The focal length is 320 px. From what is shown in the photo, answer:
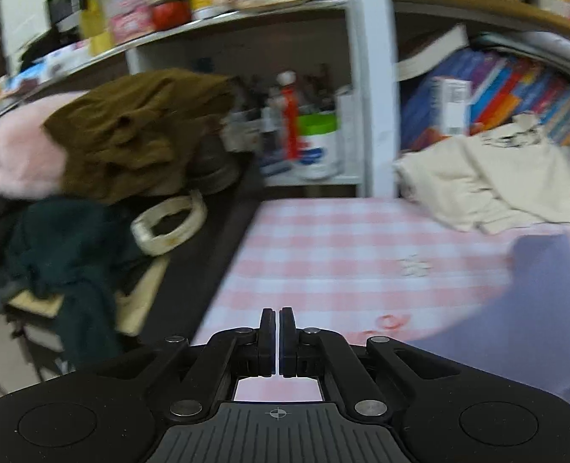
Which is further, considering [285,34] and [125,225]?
[285,34]

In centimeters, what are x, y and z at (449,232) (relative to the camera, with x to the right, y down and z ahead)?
(21.3, 0.1, 37.0)

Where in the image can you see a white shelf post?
(376, 75)

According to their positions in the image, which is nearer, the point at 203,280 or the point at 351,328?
the point at 351,328

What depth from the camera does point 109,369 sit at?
69 mm

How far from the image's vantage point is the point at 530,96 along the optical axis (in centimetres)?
38.7

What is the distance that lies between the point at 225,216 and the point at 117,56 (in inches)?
15.81

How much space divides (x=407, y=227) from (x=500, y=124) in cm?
27.0

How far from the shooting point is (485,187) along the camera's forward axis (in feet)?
1.249

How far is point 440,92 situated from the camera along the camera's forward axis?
386 mm

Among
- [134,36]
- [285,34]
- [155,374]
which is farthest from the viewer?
[285,34]

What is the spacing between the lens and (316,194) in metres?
0.511

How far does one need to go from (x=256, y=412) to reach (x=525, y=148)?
0.533m

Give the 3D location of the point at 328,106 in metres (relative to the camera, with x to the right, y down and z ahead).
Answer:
(0.082, -0.239, 0.565)

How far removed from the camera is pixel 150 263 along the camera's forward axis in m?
0.339

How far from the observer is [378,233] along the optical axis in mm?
387

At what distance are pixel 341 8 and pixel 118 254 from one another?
45.7cm

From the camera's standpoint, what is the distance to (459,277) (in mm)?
303
